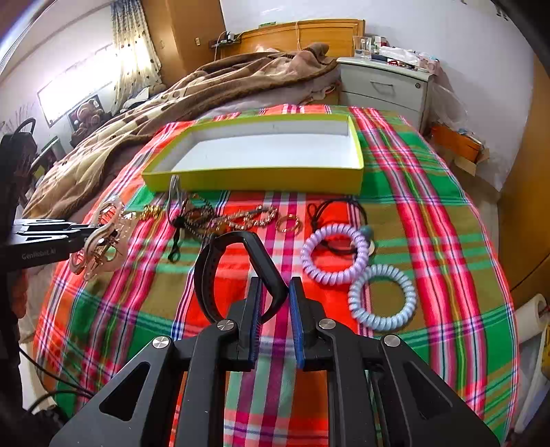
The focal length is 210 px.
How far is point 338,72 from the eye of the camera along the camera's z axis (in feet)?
2.383

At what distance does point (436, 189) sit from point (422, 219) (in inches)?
2.47

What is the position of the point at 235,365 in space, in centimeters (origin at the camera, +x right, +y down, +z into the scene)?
(-1.3, 4.6, 6.2)

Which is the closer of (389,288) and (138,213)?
(389,288)

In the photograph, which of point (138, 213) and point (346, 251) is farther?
point (138, 213)

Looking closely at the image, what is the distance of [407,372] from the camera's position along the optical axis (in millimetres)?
48

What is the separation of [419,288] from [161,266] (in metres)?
0.228

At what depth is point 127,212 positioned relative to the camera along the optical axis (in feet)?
0.800

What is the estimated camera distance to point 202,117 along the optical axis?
55.1cm

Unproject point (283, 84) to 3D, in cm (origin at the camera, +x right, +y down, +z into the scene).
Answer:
(3.3, -50.8, 60.7)

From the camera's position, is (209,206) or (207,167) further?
(207,167)

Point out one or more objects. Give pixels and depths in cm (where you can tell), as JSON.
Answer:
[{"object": "pale blue coil tie", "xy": [382, 297]}, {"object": "black band", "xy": [206, 275]}, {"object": "brown blanket", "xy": [206, 89], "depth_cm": 57.4}, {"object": "purple coil tie", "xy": [335, 254]}, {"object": "black elastic", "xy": [337, 210], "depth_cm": 19.5}, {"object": "grey nightstand", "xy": [385, 86], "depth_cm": 61.5}]

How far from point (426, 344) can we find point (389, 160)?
0.728 ft

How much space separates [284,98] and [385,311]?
74.5 centimetres

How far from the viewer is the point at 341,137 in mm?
286

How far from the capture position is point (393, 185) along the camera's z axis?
0.681ft

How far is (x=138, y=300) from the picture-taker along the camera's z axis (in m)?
0.159

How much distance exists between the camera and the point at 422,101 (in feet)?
1.804
